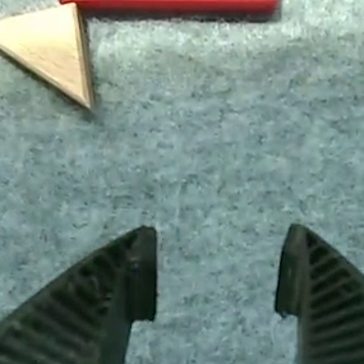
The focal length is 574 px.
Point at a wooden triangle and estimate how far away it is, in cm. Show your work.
Location: (50, 46)
Endpoints: (29, 70), (74, 4)
Size in the image = √((74 − 29)² + (70 − 4)²) = 80 px
Physical size ≈ 2.4 cm
Depth = focal length × physical size / size in the image = 574 × 2.4 / 80 = 17.2 cm
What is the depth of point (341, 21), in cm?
18.1
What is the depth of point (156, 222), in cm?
17.4
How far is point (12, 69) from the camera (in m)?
0.186
